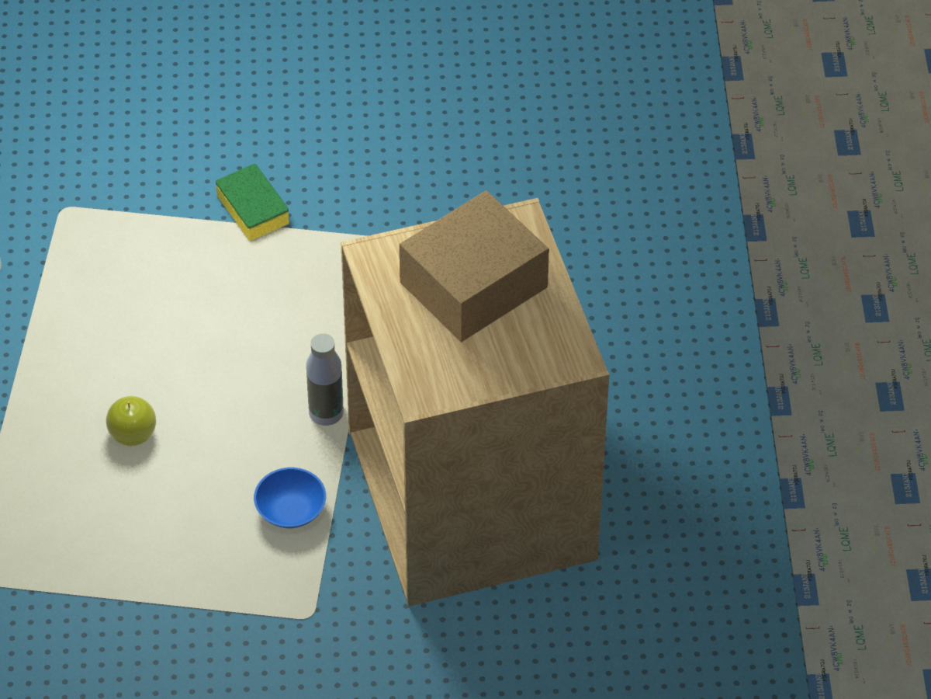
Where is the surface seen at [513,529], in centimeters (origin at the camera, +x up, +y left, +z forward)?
(-21.7, -5.8, 390.4)

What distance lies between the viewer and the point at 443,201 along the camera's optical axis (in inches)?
172.03

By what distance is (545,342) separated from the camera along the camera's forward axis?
374.1cm

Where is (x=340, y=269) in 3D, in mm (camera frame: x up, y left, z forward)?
(107, 166, 4295)

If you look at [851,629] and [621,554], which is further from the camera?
[851,629]

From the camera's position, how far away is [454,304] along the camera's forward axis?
3.701 m

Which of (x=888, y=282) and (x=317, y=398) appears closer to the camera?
(x=317, y=398)

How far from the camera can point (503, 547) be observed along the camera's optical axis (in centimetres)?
392.9

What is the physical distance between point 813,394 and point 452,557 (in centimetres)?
125.4

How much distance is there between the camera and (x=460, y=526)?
3866 millimetres

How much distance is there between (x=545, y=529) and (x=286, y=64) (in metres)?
0.928

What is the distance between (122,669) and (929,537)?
1.462 meters

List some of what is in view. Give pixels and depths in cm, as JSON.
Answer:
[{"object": "box", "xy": [473, 266], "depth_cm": 371.8}, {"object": "bowl", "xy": [289, 497], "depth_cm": 406.3}]

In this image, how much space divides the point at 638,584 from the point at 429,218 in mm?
645

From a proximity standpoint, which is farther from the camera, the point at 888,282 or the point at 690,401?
the point at 888,282

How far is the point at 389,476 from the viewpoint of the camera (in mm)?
4083

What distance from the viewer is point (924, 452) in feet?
16.252

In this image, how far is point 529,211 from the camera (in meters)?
3.863
